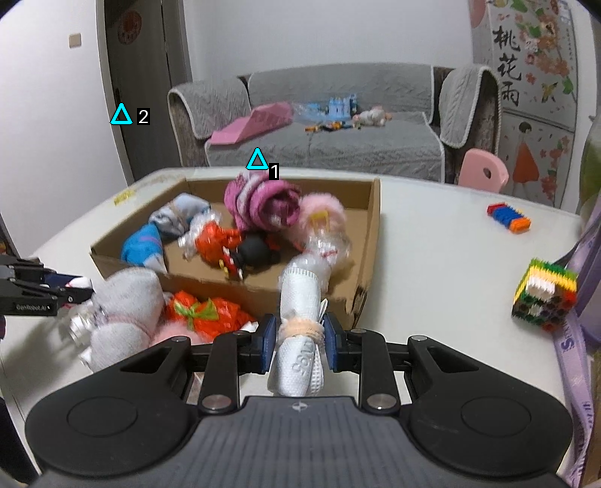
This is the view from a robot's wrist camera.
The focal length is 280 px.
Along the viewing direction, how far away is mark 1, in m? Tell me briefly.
Maybe 1.249 metres.

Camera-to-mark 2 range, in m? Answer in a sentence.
Its depth is about 1.989 metres.

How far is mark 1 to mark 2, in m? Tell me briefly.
Around 1.874 metres, point to point.

